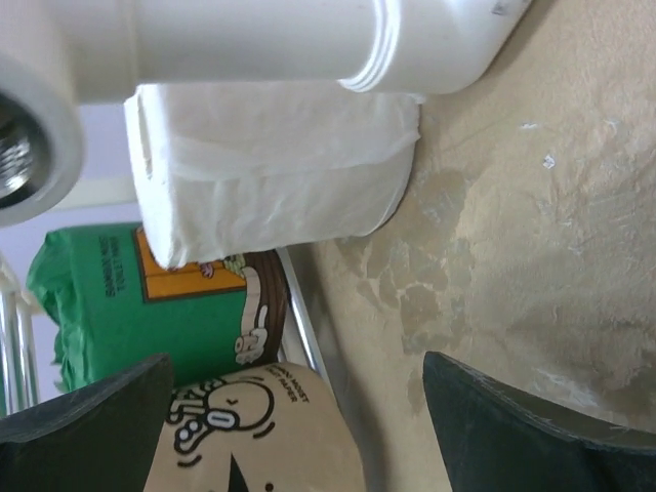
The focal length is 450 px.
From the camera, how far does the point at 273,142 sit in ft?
0.509

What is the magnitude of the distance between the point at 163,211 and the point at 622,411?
0.521ft

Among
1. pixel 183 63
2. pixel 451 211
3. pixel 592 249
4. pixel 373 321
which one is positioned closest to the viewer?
pixel 183 63

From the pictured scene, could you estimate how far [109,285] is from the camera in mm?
211

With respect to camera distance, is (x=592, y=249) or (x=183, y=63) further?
(x=592, y=249)

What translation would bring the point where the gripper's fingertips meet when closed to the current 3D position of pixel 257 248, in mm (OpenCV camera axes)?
(-18, -37, 41)

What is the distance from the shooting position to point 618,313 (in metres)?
0.126

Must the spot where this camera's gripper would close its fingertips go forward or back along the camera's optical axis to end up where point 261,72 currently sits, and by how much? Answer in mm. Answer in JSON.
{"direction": "back", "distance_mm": 33}

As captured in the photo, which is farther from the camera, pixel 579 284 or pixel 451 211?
pixel 451 211

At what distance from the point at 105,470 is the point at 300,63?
10.7cm

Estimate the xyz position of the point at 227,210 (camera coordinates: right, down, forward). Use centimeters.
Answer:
(-3.7, -1.3, 16.0)

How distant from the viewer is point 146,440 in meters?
0.118

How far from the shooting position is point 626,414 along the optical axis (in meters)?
0.128

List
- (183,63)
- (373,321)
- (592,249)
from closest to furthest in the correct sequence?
(183,63) → (592,249) → (373,321)

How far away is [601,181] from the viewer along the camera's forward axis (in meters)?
0.125

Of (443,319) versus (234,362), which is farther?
(234,362)

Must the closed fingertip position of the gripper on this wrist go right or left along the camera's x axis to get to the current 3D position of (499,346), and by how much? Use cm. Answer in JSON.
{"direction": "right", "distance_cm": 7.3}

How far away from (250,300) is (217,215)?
0.092 meters

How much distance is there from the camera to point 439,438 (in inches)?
5.14

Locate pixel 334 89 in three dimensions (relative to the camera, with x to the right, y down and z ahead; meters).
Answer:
(0.002, -0.056, 0.160)

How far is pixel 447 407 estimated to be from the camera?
12.4 centimetres

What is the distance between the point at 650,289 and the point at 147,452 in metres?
0.140

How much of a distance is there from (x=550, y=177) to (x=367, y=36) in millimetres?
69

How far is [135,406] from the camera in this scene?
110mm

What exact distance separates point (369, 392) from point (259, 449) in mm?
83

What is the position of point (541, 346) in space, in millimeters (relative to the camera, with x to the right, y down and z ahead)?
(70, 33, 149)

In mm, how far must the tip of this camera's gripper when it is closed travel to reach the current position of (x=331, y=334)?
135
